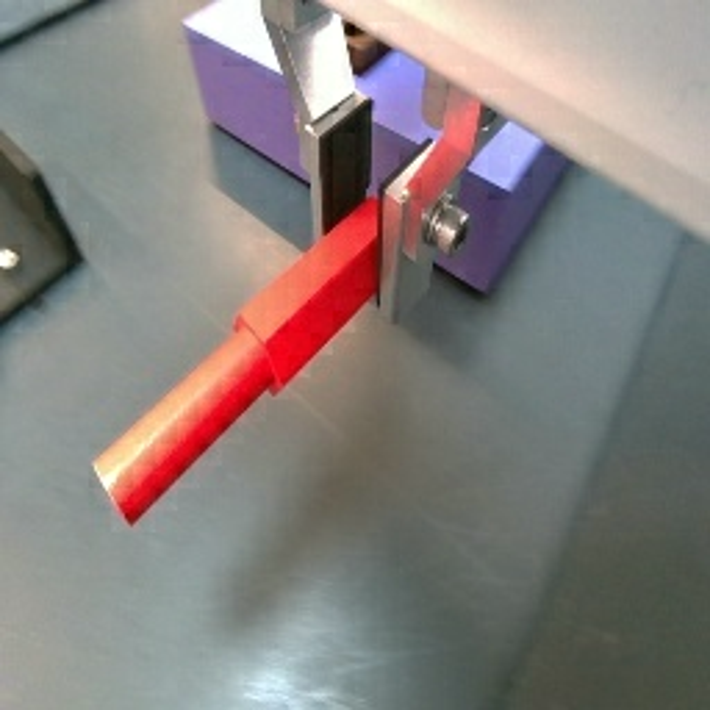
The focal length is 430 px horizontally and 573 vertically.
what is distance of the surface at [62, 406] to the camera
A: 1.862 metres
B: 0.897 metres
C: 0.208 metres
D: 0.432 metres
Answer:
C
The surface at [112, 242] to the surface at [303, 445], how far?
A: 0.249 metres
B: 0.165 metres
Answer:
B
From where the camera stands, is the surface at [392, 561] or the surface at [112, 242] closer?
A: the surface at [112, 242]
B: the surface at [392, 561]
Answer:
B
Straight-line distance, the surface at [206, 470] to the surface at [195, 92]?
A: 0.122 metres
B: 0.258 metres
Answer:
B
Compute the depth of the surface at [303, 445] in camera coordinates.
A: 0.370 metres
B: 0.193 metres
Answer:
B
need distance the surface at [392, 561] to the surface at [62, 406]
A: 0.877 metres
B: 0.289 metres
C: 0.503 metres
D: 0.166 metres
Answer:
D
The surface at [195, 92] or the surface at [184, 328], farther from camera?
A: the surface at [184, 328]
B: the surface at [195, 92]
Answer:
B
At what distance from the camera does the surface at [206, 470] appear?
A: 0.189 metres
B: 0.110 metres
Answer:
A
